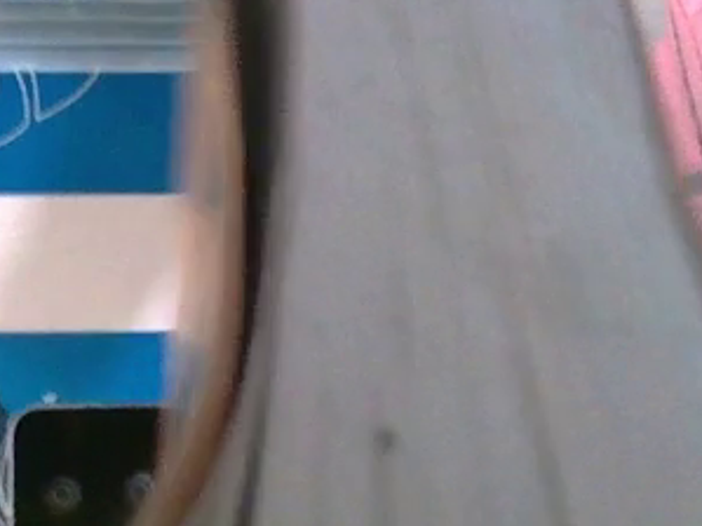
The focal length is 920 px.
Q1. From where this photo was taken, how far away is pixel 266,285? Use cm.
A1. 7.7

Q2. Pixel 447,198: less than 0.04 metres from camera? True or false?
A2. false

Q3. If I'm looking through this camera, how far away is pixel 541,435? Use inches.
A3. 2.9

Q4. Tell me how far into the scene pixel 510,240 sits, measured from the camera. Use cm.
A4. 8.2

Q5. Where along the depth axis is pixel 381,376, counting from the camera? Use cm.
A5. 7.3

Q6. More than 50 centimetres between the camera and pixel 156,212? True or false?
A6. true

